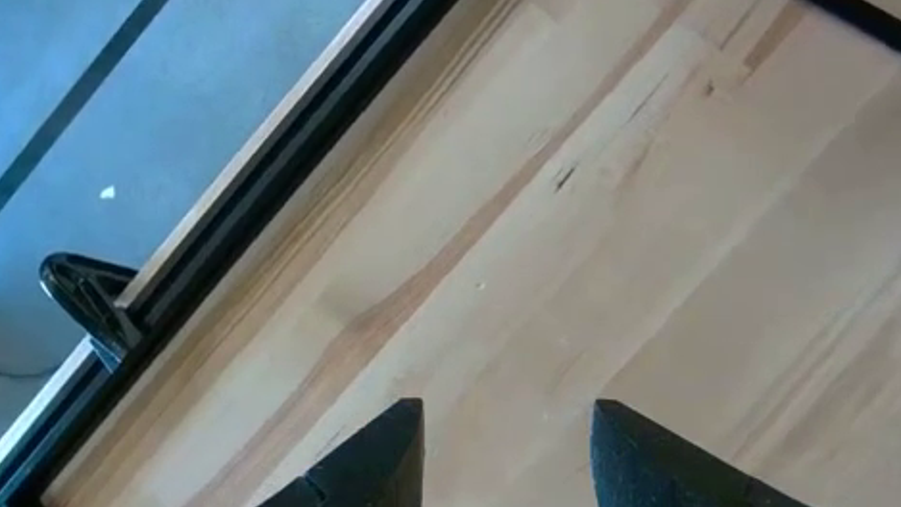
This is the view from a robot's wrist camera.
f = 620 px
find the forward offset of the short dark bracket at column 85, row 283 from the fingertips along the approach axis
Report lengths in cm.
21.4

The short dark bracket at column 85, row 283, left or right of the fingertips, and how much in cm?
left by 20.7

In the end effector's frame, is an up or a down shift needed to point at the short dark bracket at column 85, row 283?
down

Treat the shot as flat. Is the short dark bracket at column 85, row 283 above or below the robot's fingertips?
above

